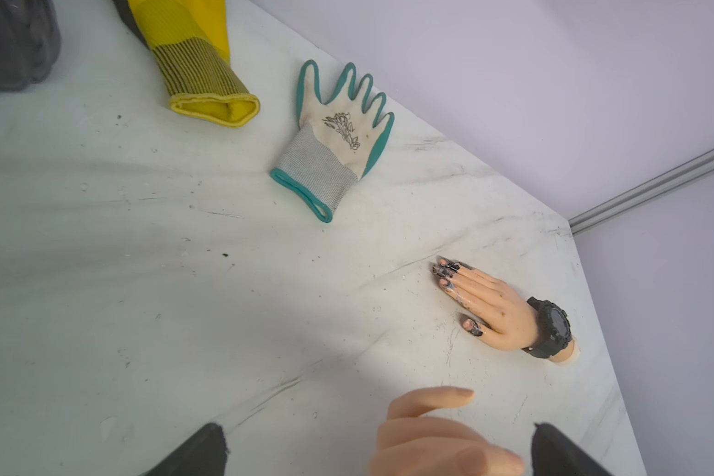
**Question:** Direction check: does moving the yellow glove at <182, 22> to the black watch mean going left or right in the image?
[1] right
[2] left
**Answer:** [1] right

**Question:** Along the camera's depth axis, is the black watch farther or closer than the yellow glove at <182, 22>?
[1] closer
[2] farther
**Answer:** [2] farther

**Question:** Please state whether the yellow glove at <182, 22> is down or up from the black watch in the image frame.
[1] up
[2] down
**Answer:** [1] up

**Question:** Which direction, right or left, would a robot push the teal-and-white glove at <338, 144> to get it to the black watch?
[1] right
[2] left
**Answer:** [1] right

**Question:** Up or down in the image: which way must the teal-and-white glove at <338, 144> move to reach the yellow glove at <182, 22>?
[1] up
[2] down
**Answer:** [1] up

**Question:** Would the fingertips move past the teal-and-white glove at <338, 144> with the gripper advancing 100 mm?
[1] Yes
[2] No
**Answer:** [2] No

